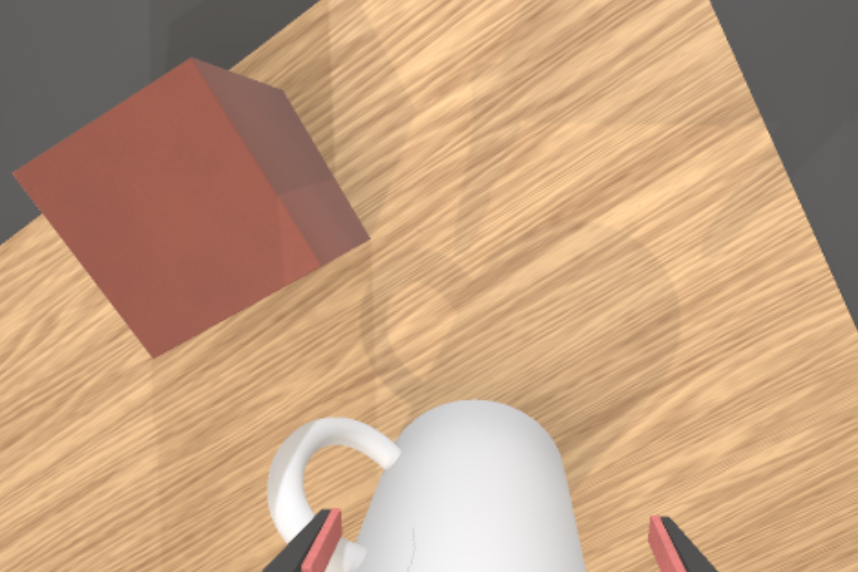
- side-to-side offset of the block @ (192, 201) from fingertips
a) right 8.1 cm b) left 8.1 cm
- b) left 8.1 cm
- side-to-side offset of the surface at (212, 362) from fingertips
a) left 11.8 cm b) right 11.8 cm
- a) left 11.8 cm
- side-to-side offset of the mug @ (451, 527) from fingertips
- Left 1.2 cm.
